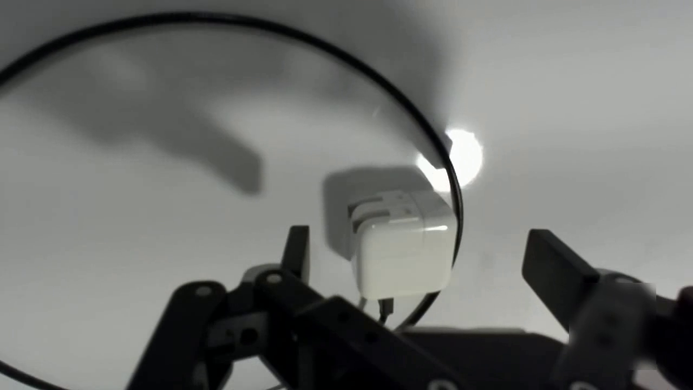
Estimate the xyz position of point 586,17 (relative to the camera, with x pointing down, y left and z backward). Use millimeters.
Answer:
(-78, -104, -173)

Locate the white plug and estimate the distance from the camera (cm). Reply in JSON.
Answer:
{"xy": [406, 260], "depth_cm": 18.2}

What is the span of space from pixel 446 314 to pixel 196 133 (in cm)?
18.1

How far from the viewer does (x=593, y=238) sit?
240 mm

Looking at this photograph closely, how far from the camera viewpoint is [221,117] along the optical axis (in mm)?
169

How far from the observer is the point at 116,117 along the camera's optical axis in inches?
6.34

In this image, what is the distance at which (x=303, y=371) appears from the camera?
0.10 m

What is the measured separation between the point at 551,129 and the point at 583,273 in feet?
0.32

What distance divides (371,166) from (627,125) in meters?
0.14

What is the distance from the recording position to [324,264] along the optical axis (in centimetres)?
21.5

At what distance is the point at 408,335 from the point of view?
9.5 centimetres

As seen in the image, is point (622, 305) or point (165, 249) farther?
point (165, 249)

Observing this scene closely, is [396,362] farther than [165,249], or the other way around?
[165,249]

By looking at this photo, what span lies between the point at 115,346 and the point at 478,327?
0.711 feet

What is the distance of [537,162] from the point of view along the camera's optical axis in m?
0.21

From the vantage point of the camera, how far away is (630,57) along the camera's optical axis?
0.19 m

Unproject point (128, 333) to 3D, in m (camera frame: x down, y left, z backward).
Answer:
(0.073, 0.118, -0.213)

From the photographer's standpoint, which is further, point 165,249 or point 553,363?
point 165,249
